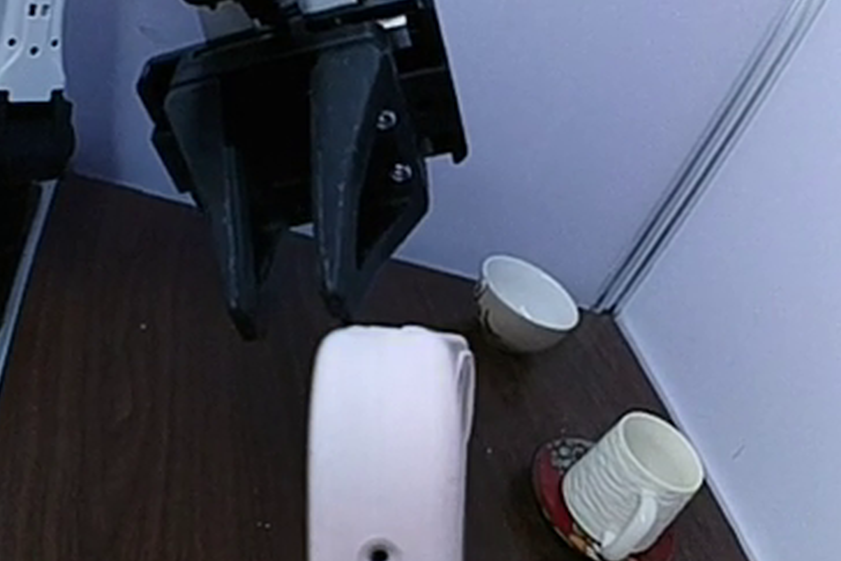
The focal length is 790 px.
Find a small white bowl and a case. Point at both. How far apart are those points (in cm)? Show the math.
Small white bowl: pixel (523, 298), depth: about 83.6 cm
Case: pixel (389, 497), depth: about 5.5 cm
Offset in the image plane: about 13.9 cm
Depth offset = 83.6 - 5.5 = 78.1 cm
Straight-line distance = sqrt(offset in the image plane^2 + depth offset^2) = sqrt(13.9^2 + 78.1^2) = 79.3 cm
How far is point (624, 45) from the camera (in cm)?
84.4
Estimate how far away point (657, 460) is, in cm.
64.2
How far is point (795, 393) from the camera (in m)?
0.755
